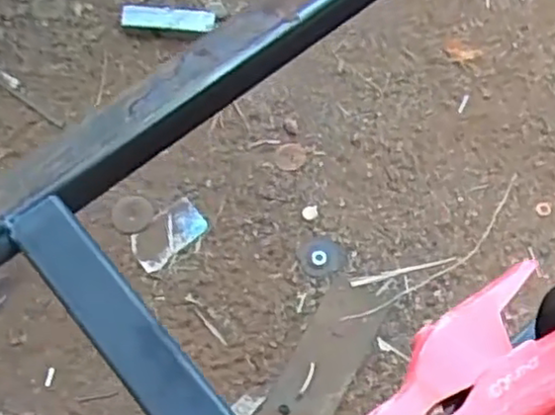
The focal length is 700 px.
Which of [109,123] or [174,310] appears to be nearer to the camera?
[109,123]

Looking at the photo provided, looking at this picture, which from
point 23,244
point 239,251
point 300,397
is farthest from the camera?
point 239,251

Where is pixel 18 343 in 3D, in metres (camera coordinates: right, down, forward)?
(-0.476, 0.251, 1.308)

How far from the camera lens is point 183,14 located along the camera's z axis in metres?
1.515

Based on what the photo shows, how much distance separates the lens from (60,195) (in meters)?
0.485

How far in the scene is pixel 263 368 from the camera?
1290 millimetres

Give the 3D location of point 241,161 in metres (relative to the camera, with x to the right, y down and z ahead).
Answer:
(-0.072, -0.093, 1.454)

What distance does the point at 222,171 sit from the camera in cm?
144.1

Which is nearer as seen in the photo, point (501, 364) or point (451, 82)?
point (501, 364)

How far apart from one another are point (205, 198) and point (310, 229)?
8.62 inches

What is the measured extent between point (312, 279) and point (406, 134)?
0.375 metres

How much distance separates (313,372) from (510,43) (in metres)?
0.846

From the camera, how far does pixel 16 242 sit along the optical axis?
47.1cm

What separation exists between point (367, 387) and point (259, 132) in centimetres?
56.4

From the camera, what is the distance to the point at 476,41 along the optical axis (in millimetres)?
1559

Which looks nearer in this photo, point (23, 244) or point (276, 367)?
point (23, 244)

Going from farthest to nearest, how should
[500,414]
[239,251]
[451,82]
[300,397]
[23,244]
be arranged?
[451,82]
[239,251]
[300,397]
[23,244]
[500,414]

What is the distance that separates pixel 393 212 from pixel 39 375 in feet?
2.428

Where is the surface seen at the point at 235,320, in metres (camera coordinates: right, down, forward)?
(-0.079, 0.215, 1.326)

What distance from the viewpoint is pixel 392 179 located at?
1.434 metres

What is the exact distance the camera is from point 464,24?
159.3 centimetres

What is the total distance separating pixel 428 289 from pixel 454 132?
0.351 m

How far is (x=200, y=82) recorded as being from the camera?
50.3cm
